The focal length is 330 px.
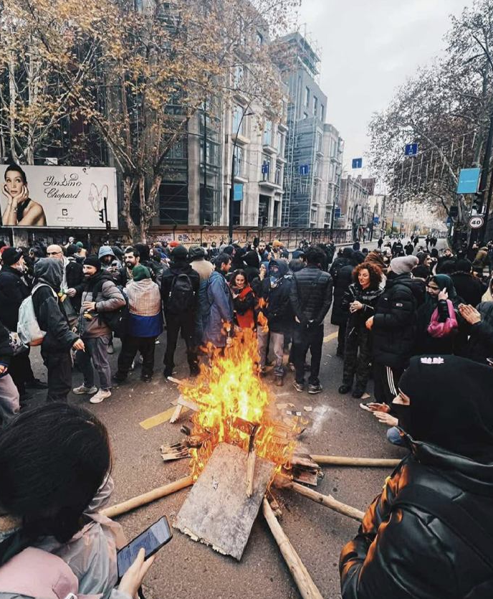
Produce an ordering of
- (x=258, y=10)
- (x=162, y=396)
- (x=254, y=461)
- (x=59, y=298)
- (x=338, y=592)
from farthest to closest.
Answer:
(x=258, y=10)
(x=162, y=396)
(x=59, y=298)
(x=254, y=461)
(x=338, y=592)

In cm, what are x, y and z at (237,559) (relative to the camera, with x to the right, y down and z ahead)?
(-7, 199, 242)

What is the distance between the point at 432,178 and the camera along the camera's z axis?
23.6 m

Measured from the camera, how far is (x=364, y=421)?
456 cm

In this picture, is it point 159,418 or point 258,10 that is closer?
point 159,418

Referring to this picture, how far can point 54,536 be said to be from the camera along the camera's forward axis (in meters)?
1.03

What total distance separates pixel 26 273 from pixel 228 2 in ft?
39.3

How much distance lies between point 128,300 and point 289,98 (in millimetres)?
15443

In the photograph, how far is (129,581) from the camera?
4.37 feet

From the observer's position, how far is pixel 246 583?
227 centimetres

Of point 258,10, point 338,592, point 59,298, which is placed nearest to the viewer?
point 338,592

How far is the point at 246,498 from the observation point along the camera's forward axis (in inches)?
108

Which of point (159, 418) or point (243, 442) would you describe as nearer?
point (243, 442)

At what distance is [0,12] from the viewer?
10134 mm

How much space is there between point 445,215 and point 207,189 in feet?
79.4

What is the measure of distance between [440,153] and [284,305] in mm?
21123

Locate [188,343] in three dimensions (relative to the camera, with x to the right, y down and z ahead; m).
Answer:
(-1.06, 0.82, 5.91)

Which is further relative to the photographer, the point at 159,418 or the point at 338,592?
the point at 159,418

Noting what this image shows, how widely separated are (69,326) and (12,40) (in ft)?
43.4

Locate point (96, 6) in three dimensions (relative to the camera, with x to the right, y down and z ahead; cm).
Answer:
(-490, -941, 1114)

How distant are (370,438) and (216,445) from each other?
207 cm

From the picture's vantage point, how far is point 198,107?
611 inches

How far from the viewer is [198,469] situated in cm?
326
